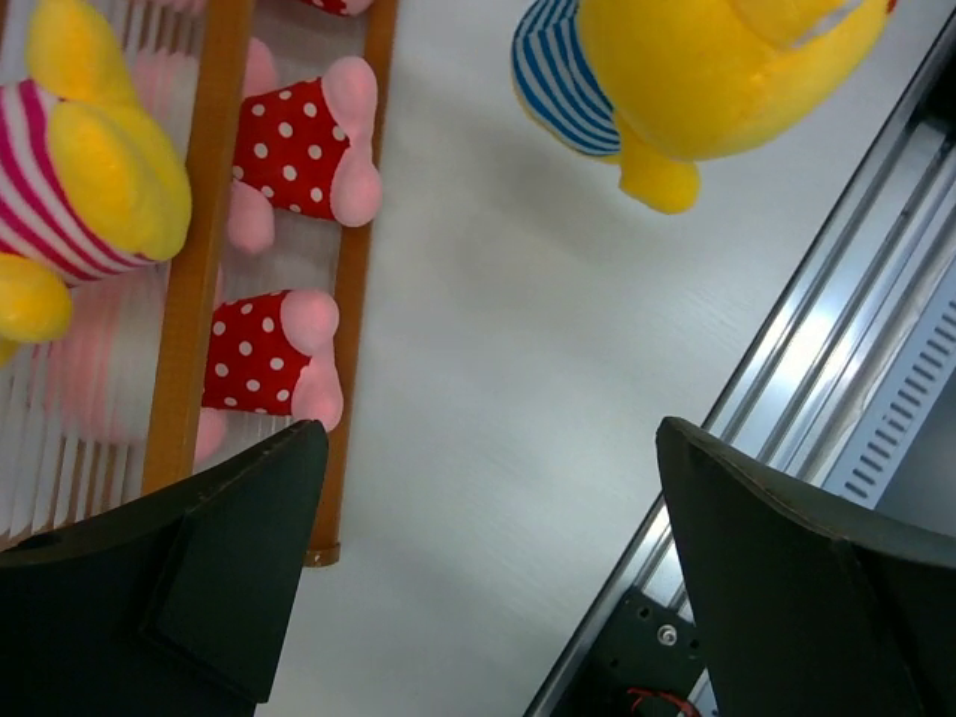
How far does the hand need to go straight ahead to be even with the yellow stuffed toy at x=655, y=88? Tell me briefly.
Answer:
Still 4.3 inches.
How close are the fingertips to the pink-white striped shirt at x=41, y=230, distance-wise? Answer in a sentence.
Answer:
The fingertips are 7.6 inches from the pink-white striped shirt.
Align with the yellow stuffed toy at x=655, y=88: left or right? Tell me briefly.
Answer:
Right, no doubt.
